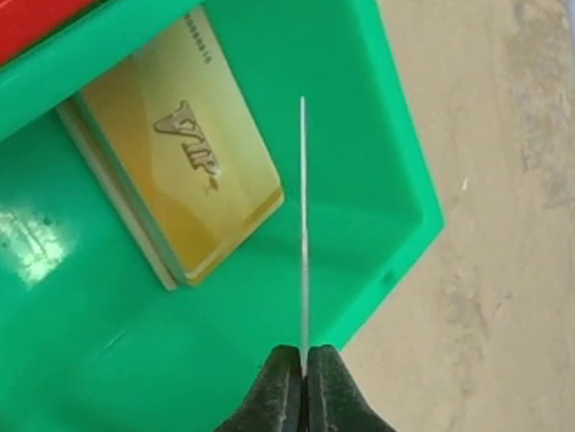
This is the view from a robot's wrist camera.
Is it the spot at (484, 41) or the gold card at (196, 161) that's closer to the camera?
the gold card at (196, 161)

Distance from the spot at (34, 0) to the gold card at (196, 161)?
approx. 4.4 inches

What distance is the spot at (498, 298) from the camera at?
approx. 17.9 inches

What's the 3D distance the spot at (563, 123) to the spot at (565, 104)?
approx. 0.5 inches

